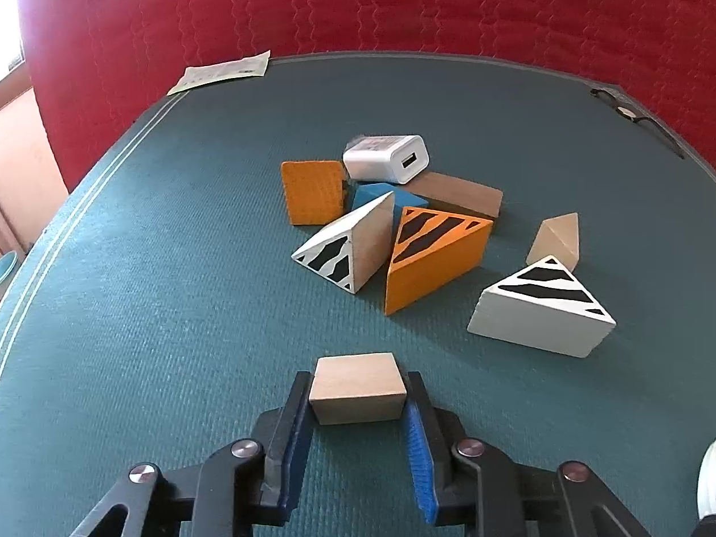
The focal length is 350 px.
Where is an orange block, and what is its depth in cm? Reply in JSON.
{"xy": [313, 184], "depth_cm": 16.9}
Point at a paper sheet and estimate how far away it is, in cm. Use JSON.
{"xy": [250, 66], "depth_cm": 41.0}
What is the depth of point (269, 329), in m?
0.15
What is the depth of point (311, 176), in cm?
16.5
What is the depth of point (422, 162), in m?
0.19
